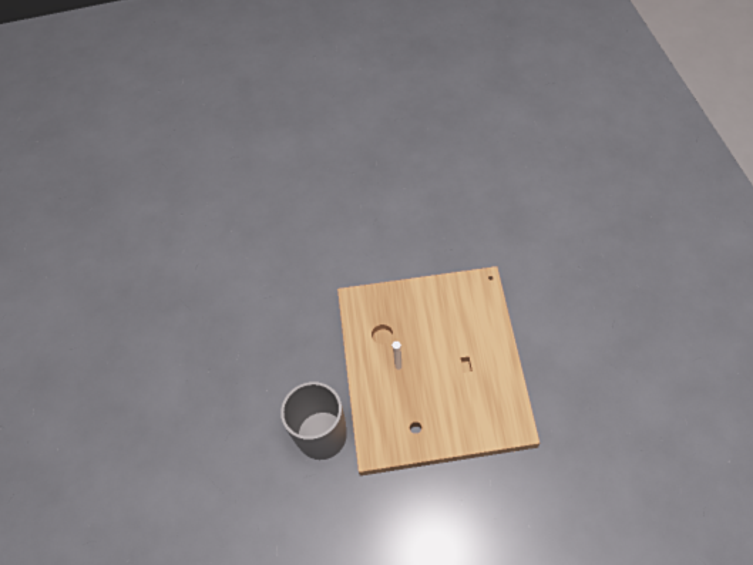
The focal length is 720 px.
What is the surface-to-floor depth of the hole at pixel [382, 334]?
1.0 centimeters
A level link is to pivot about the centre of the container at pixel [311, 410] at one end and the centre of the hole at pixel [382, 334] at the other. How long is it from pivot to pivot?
10.3 centimeters
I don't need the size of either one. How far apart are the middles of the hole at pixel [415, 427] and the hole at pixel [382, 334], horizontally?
9.3 centimeters
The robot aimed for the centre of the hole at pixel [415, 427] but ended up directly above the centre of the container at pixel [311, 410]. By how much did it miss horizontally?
8.0 centimeters
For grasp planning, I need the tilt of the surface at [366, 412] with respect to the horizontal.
0 degrees
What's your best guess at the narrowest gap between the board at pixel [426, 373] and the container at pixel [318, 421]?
0.6 centimeters
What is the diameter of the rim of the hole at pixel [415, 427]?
1.1 centimeters
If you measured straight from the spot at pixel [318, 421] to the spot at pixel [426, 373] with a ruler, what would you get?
10.1 centimeters
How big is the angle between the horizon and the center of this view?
59 degrees
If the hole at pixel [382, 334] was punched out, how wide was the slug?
2.0 centimeters
